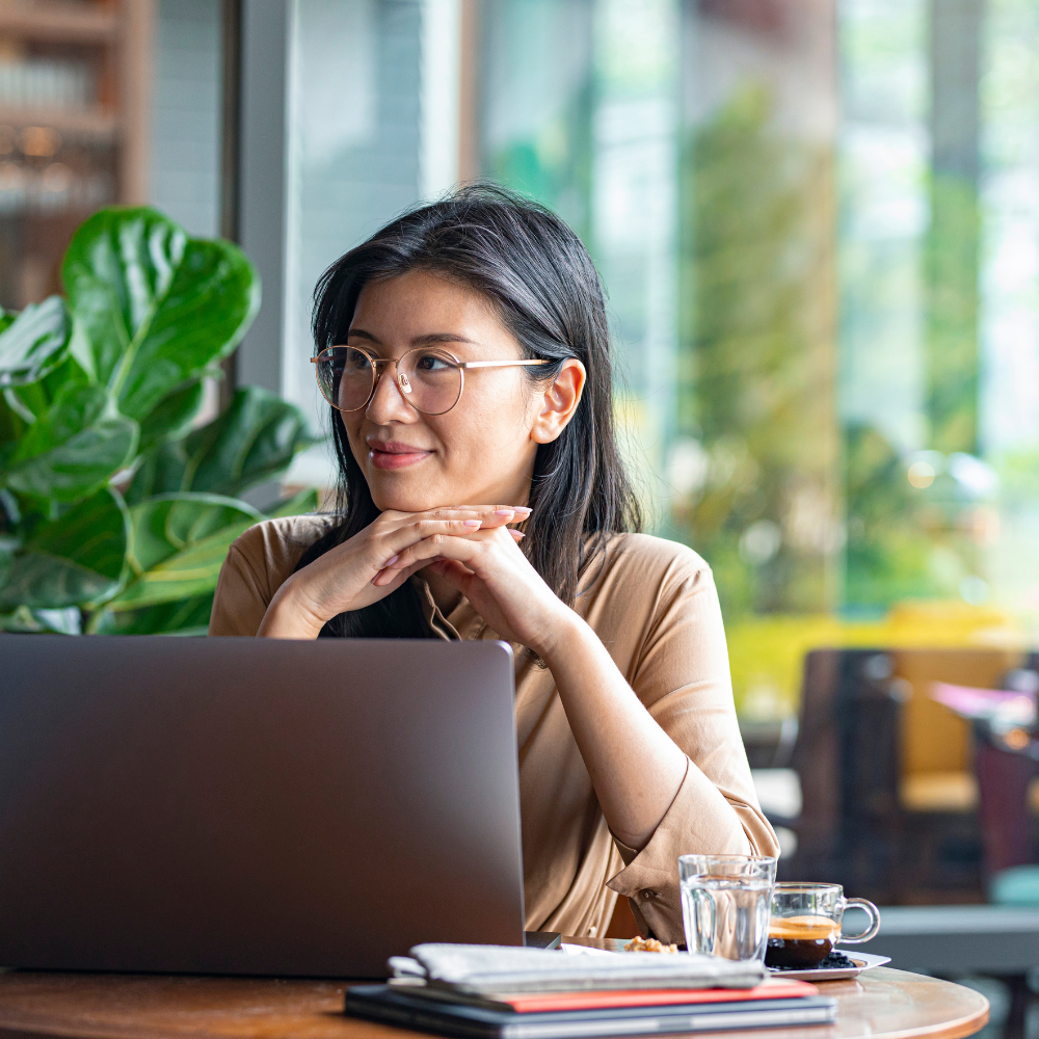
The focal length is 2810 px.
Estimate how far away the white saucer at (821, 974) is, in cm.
190.1
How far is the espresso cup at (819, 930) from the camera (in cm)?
192.8
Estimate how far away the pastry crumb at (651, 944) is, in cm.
190.7
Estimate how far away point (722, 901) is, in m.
1.845
